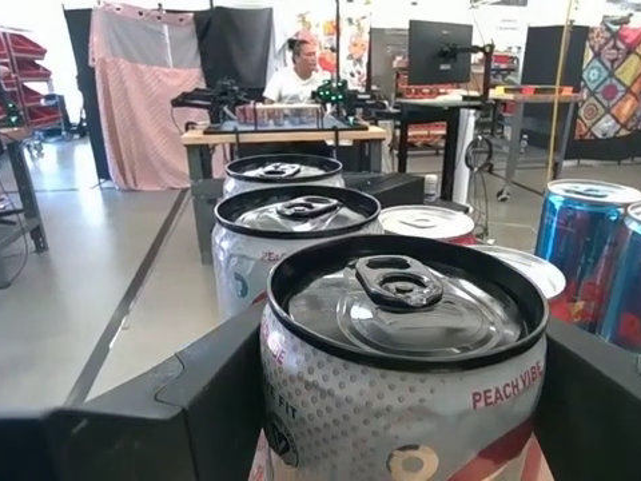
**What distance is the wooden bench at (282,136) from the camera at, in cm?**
I'd estimate 260.1 centimeters.

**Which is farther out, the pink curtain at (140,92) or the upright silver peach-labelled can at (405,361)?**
The farther one is the pink curtain.

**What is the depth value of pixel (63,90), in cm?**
538.3 centimeters or so.

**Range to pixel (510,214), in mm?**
That's 3616 millimeters.

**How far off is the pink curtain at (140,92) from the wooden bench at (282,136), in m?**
It's about 2.162 meters.

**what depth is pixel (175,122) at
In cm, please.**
Roughly 418.5 centimeters.

